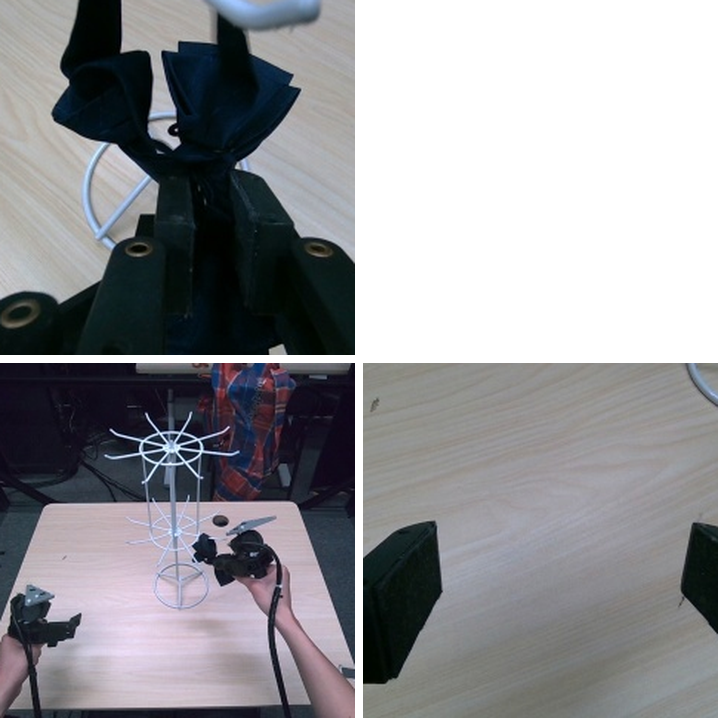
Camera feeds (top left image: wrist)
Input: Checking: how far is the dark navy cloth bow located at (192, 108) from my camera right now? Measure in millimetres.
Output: 120
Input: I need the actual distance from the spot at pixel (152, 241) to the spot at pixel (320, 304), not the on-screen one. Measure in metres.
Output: 0.035
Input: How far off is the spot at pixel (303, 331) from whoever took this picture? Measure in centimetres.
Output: 6.6
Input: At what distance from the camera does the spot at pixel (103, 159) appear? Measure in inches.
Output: 11.4
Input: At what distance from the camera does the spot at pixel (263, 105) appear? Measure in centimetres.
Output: 11.4
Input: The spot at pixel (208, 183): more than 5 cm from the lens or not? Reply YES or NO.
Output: YES
